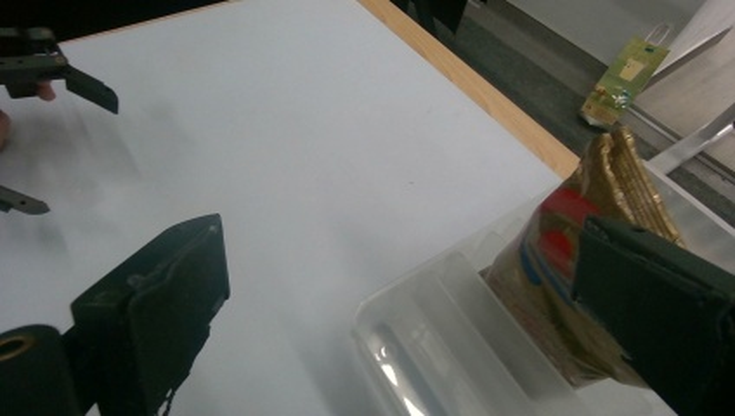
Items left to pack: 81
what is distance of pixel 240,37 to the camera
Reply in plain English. It's roughly 18 in from the lens.
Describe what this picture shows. A robot gripper's dark jaws are over a white table with a wooden edge, near a clear plastic container holding a shiny gold packet, while another gripper is partly visible at the left.
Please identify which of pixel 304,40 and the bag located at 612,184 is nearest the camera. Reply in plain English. The closer one is the bag located at 612,184.
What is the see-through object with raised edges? A clear plastic container
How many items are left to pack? 81 items
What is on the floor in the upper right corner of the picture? It is a green and yellow bag with a handle.
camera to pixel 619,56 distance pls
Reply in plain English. The depth is 49 in.
